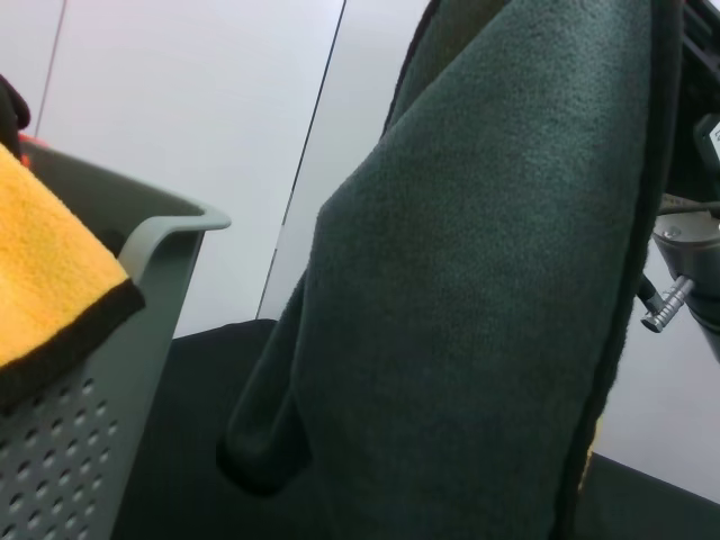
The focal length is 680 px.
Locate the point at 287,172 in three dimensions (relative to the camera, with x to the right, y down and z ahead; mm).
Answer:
(-74, -115, 784)

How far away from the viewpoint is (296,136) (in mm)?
775

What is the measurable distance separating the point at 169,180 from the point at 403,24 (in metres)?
0.322

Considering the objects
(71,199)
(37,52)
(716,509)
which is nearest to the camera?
(71,199)

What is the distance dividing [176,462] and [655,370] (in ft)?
1.641

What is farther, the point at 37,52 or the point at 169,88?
the point at 169,88

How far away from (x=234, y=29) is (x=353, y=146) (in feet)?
0.684

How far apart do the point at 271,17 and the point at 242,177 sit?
0.518 feet

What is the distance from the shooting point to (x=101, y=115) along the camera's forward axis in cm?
51.8

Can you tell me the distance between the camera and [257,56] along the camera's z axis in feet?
2.164

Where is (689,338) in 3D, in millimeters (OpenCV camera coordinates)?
(345, 67, 709)

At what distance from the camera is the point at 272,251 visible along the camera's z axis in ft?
2.683

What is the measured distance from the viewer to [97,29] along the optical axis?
0.487 metres

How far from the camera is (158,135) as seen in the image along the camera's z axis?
57.7 centimetres

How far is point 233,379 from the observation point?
0.634m

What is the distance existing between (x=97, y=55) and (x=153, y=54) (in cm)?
5.6

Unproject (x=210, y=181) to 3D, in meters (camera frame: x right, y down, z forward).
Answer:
(-0.137, -0.089, 0.665)

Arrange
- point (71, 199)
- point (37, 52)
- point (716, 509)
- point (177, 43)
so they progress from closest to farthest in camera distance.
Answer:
point (71, 199), point (37, 52), point (177, 43), point (716, 509)

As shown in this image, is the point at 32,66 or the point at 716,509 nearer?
the point at 32,66

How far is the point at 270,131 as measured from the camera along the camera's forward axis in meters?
0.724

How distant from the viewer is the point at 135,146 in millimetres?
559

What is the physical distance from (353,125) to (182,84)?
24.2 cm
